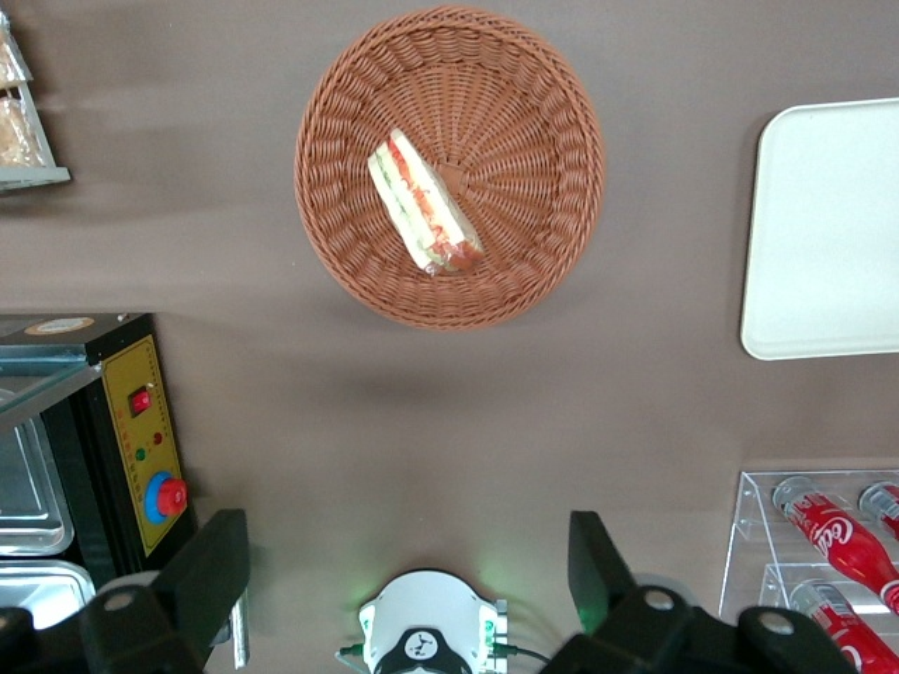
Prompt: Give a pixel on the reddish-brown wicker basket, and its distance along the optical axis in mm.
Response: (534, 127), 536 mm

Prompt: How far back from the lens is the cream tray?
Response: 569 mm

Prompt: Does the width of the sandwich seen at (422, 204) exceed 30 mm? Yes or no?
Response: yes

